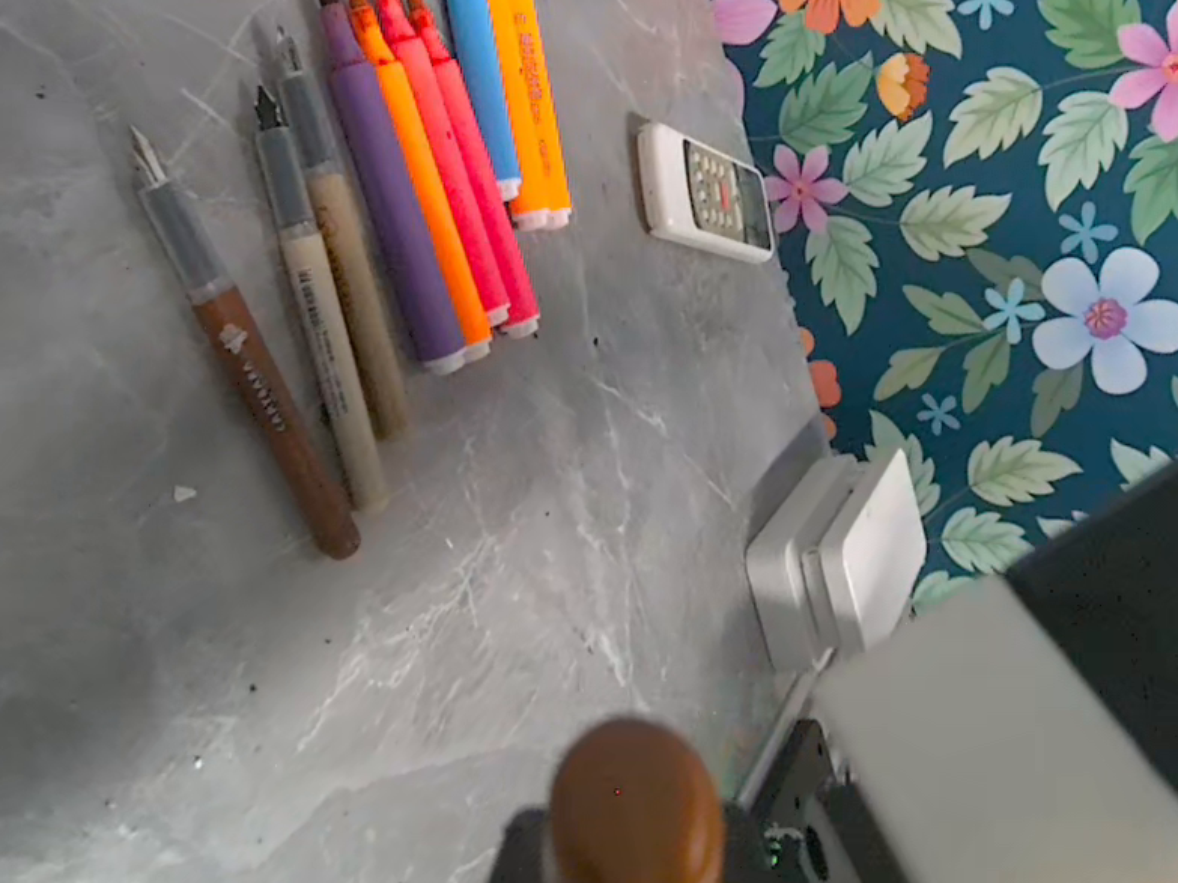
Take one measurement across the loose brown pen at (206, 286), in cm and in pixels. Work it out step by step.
Physical span ≈ 12.1 cm
Opposite edges: (131, 141), (347, 556)
Span in the image = √((347 − 131)² + (556 − 141)²) = 468 px
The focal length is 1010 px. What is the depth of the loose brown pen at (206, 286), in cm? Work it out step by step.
Depth = focal length × physical span / span in the image = 1010 × 12.1 / 468 = 26.1 cm
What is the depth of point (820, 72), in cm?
68.6
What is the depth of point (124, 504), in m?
0.243
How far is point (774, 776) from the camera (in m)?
0.490
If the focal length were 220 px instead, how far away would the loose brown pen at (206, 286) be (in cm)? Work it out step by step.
Depth = focal length × physical span / span in the image = 220 × 12.1 / 468 = 5.7 cm
